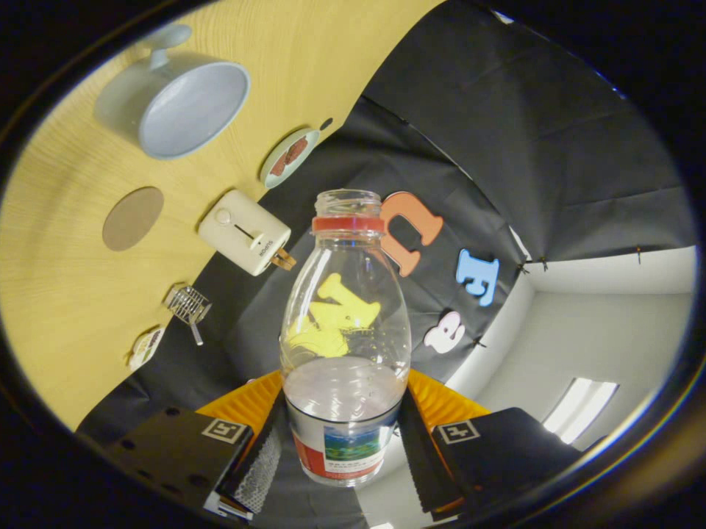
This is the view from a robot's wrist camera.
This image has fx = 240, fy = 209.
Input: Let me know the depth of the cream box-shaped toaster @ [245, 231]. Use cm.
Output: The camera is 41 cm from the cream box-shaped toaster @ [245, 231].
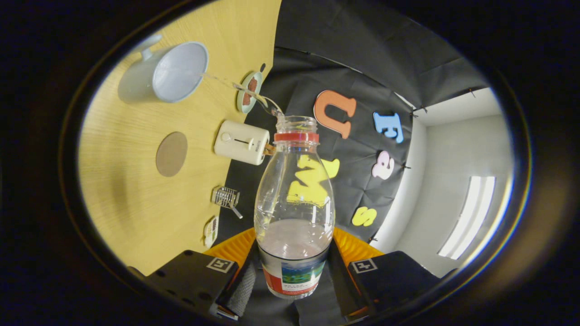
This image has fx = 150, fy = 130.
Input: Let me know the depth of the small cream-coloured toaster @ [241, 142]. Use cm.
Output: The camera is 41 cm from the small cream-coloured toaster @ [241, 142].
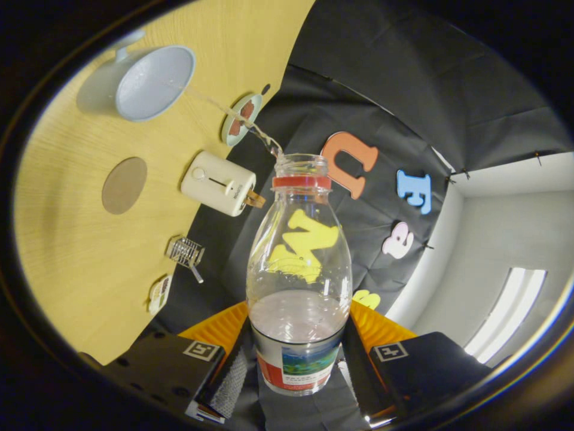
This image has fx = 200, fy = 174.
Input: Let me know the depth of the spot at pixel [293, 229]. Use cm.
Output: The camera is 9 cm from the spot at pixel [293, 229].
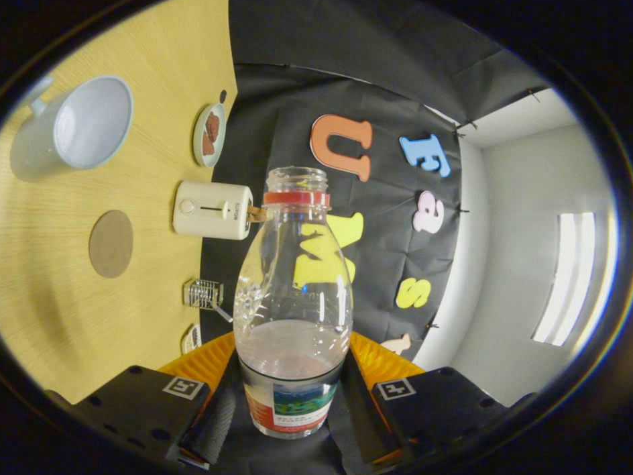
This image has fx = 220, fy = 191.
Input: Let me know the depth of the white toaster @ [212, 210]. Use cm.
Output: The camera is 39 cm from the white toaster @ [212, 210].
